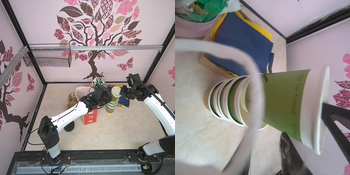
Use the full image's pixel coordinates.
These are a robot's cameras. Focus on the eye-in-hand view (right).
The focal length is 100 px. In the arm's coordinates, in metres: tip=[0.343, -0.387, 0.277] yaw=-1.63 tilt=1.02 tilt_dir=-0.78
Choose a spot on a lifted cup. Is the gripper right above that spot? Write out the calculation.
Lifted cup: at (284, 106)
Where the gripper would land: (193, 120)
Error right in the picture: about 0.011 m
Error up in the picture: about 0.030 m
Picture right, in the arm's axes = (cos(yaw), sin(yaw)) = (cos(-1.63), sin(-1.63)) = (-0.059, -0.998)
Picture up, in the arm's axes = (-sin(yaw), cos(yaw)) = (0.998, -0.059)
Move = error right * picture right + error up * picture up = 0.011 * (-0.059, -0.998) + 0.030 * (0.998, -0.059) = (0.029, -0.013) m
New position = tip + move = (0.343, -0.387) + (0.029, -0.013) = (0.372, -0.400) m
Distance to move = sqrt(0.029^2 + (-0.013)^2) = 0.032 m
Lined up (within 0.02 m)? 0.032 >= 0.02, so no
